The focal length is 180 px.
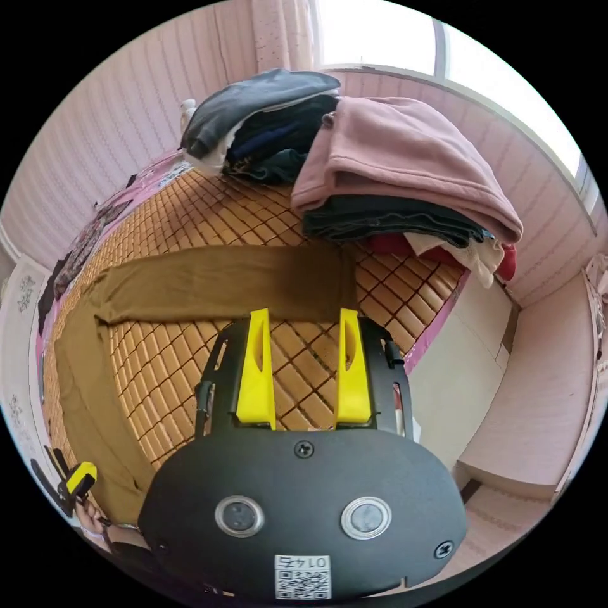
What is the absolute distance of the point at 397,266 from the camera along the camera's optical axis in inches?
7.34

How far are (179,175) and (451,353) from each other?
1470 millimetres

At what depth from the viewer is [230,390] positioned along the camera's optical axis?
0.216 ft

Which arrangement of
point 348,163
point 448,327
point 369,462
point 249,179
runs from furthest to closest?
point 448,327, point 249,179, point 348,163, point 369,462

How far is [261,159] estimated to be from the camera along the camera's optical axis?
240 mm

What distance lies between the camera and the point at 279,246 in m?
0.215

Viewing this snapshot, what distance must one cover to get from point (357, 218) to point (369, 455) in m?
0.168

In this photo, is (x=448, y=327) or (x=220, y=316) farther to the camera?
(x=448, y=327)

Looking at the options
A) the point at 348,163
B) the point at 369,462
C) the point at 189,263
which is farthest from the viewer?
the point at 189,263

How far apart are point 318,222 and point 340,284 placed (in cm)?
6.9

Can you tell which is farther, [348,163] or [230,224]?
[230,224]

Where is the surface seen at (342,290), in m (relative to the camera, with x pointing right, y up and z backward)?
(0.039, 0.021, -0.181)

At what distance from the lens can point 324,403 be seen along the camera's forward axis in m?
0.141

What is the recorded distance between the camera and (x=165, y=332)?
0.185 m

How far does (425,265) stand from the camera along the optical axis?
18.2 centimetres

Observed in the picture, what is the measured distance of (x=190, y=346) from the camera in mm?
173

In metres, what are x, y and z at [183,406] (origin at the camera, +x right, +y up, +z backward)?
(-0.129, -0.101, -0.147)

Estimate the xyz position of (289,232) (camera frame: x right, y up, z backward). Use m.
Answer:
(-0.021, 0.105, -0.223)

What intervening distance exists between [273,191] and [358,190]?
226 mm

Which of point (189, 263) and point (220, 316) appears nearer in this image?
point (220, 316)

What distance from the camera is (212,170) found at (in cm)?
18.9

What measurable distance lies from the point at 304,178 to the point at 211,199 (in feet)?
0.879

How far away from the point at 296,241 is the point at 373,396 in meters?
0.197
